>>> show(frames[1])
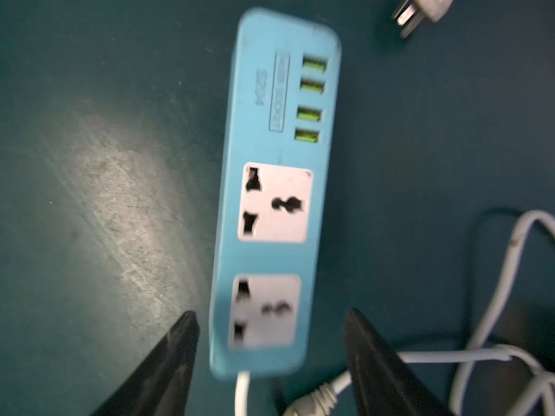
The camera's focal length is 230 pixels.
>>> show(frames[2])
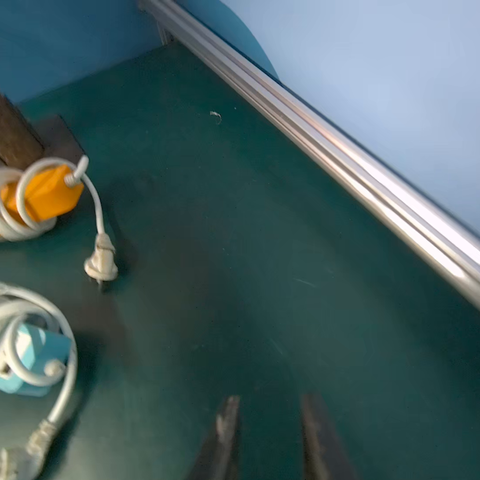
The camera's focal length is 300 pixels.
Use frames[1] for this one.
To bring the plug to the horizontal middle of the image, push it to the left.
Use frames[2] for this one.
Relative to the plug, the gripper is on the right.
